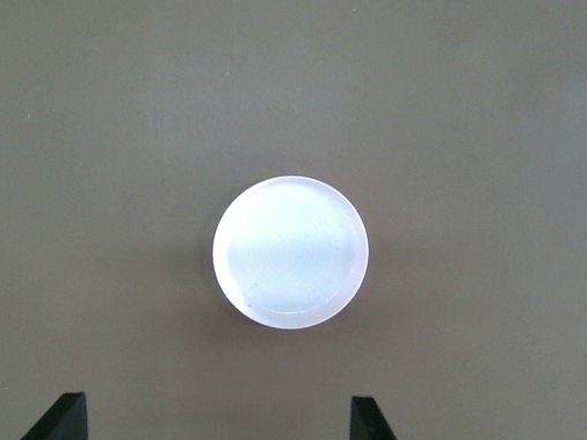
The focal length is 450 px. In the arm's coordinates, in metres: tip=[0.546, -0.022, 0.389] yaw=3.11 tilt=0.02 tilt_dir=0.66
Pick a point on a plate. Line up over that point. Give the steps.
Plate: pixel (289, 240)
Spot straight below the gripper: (245, 250)
Gap right in the picture ≈ 0.053 m
Gap up in the picture ≈ 0.012 m
Picture right, in the arm's axes = (cos(yaw), sin(yaw)) = (cos(3.11), sin(3.11)) = (-1.000, 0.032)
Picture up, in the arm's axes = (-sin(yaw), cos(yaw)) = (-0.032, -1.000)
Move = gap right × picture right + gap up × picture up = 0.053 × (-1.000, 0.032) + 0.012 × (-0.032, -1.000) = (-0.053, -0.010) m
Target = tip + move = (0.546, -0.022) + (-0.053, -0.010) = (0.493, -0.032) m
Distance to move = √((-0.053)² + (-0.010)²) = 0.054 m
Lined up to begin with (within 0.02 m)? 0.054 ≥ 0.02, so no
